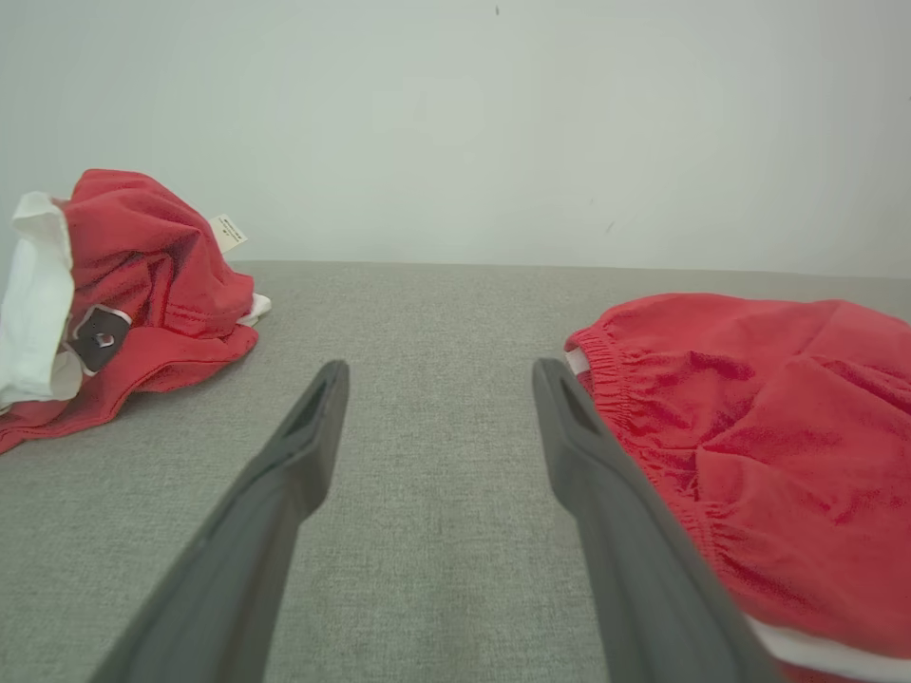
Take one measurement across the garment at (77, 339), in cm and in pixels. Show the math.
Physical size ≈ 12.3 cm
Opposite edges: (24, 196), (108, 420)
Size in the image = √((108 - 24)² + (420 - 196)²) = 239 px
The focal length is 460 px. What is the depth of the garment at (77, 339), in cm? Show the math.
Depth = focal length · physical size / size in the image = 460 · 12.3 / 239 = 23.7 cm
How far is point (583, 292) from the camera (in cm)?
41.8
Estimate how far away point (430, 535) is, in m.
0.211
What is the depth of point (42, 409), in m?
0.246
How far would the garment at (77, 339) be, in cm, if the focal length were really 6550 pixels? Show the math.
Depth = focal length · physical size / size in the image = 6550 · 12.3 / 239 = 337.1 cm
